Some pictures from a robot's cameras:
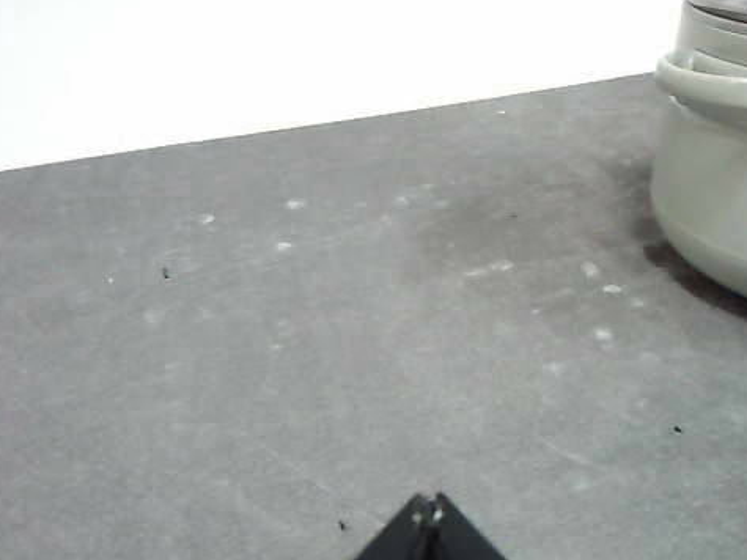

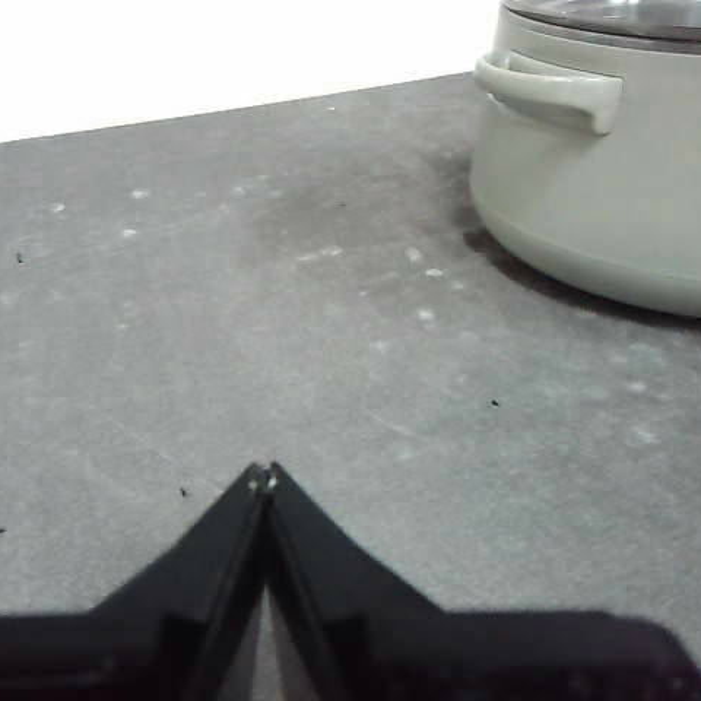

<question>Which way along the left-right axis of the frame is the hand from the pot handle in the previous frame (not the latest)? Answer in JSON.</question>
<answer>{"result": "left"}</answer>
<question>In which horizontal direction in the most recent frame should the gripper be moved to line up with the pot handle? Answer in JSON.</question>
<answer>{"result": "right"}</answer>
